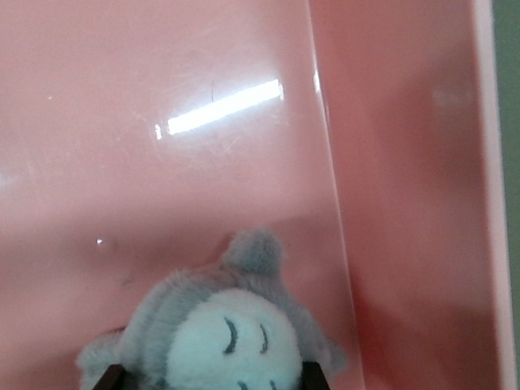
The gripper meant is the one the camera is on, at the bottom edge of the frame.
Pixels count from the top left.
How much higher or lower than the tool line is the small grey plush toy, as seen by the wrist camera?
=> 2.7 centimeters up
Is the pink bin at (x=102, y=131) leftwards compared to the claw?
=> yes
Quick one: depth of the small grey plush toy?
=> 13.0 centimeters
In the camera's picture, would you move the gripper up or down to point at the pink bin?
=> up
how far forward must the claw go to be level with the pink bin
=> 2.3 centimeters
